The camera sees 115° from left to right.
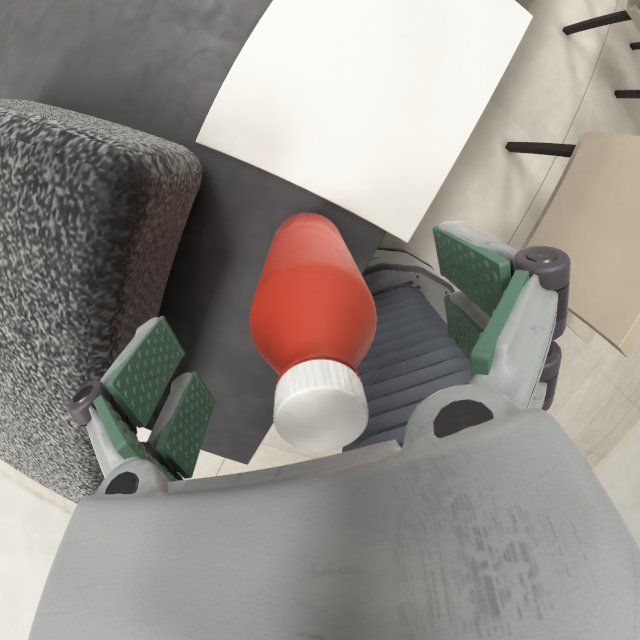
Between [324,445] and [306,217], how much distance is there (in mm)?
211

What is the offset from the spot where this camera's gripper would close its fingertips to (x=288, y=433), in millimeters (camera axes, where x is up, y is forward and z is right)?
(-39, -19, -7)

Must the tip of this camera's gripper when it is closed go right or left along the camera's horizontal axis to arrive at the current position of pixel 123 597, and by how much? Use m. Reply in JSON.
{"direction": "left", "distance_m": 0.020}

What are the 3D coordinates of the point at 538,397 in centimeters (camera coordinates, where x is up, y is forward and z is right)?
(-2.1, 7.2, 6.0)

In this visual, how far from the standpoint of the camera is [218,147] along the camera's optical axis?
0.867ft

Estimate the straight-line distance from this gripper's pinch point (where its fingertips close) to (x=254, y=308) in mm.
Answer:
43

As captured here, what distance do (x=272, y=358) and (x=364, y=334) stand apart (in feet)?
0.146

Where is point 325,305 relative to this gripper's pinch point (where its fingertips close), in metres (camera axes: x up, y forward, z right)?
(0.009, 0.011, 0.007)

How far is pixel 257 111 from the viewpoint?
0.823ft

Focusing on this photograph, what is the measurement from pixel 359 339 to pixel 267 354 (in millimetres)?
44

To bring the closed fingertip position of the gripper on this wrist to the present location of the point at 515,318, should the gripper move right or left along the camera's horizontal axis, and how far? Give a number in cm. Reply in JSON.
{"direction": "right", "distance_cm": 4.1}

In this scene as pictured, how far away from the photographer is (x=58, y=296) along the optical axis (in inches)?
6.33

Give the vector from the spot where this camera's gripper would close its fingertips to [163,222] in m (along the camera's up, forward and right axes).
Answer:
(0.074, 0.079, -0.110)

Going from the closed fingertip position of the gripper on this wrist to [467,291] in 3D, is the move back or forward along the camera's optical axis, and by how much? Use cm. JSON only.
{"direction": "back", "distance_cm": 3.2}

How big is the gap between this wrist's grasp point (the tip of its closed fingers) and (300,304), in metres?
0.016

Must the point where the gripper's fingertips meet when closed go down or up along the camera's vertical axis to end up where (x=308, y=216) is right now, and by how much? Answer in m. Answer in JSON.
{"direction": "up", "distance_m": 0.095}

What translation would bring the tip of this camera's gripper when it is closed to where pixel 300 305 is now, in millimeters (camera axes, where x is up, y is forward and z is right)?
(9, 12, -4)

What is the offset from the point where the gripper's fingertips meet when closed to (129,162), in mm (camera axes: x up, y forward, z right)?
(91, 14, -103)

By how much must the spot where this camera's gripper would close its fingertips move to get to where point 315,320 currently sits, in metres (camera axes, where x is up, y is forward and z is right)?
(0.002, 0.006, 0.002)

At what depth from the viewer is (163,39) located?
203 mm
